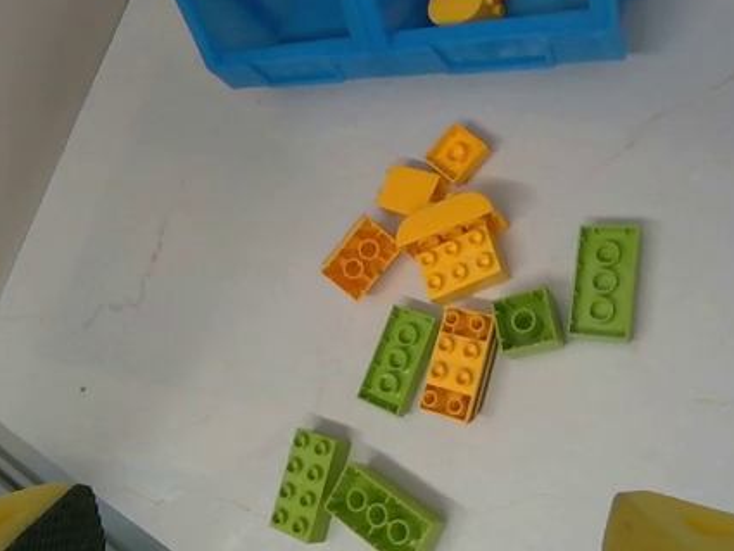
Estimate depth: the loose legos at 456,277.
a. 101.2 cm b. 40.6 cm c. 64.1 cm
b. 40.6 cm

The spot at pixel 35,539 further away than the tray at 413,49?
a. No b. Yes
a. No

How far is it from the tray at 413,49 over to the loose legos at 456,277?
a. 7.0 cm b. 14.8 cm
b. 14.8 cm

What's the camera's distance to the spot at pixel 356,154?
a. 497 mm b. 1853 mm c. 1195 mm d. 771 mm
a. 497 mm

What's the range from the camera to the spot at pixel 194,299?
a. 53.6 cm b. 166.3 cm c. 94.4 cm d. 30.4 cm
a. 53.6 cm

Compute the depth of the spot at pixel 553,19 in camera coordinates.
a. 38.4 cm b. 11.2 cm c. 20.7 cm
a. 38.4 cm

